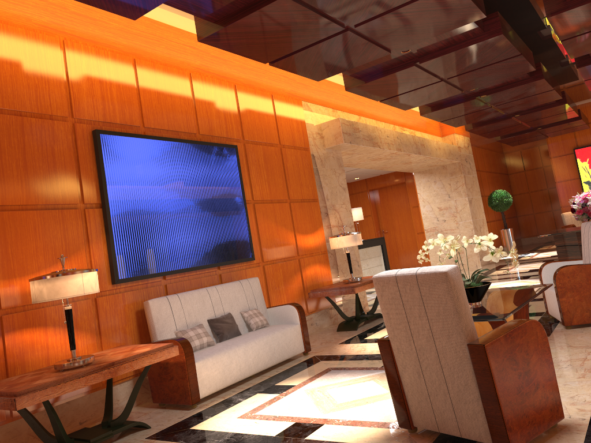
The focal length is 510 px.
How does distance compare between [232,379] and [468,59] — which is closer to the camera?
[232,379]

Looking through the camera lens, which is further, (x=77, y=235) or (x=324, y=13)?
(x=324, y=13)

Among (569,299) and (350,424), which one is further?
(569,299)

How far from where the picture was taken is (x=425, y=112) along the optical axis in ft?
31.4

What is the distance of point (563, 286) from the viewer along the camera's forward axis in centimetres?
487

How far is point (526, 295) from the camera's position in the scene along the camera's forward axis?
13.9 ft

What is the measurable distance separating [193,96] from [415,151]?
5.99 meters

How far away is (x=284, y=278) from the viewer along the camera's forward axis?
6772mm

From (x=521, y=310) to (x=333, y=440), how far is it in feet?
7.15

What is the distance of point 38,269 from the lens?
415 centimetres

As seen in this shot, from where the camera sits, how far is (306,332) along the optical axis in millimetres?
5681

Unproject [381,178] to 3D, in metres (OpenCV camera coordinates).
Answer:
(2.69, -0.70, 15.96)

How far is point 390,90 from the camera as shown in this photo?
25.1 ft

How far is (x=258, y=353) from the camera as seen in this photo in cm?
498

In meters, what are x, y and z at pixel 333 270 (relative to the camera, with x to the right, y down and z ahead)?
(0.58, 1.08, 7.89)

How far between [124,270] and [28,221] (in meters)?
0.95

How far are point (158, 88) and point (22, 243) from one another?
89.6 inches

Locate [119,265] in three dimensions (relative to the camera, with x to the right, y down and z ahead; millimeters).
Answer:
(-1620, 590, 4715)

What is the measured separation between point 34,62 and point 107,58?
79cm

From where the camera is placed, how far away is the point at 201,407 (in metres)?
4.29

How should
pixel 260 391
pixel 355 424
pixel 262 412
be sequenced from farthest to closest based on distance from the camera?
pixel 260 391
pixel 262 412
pixel 355 424

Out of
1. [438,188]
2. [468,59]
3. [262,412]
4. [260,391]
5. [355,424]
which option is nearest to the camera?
[355,424]

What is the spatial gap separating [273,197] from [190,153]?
156 centimetres
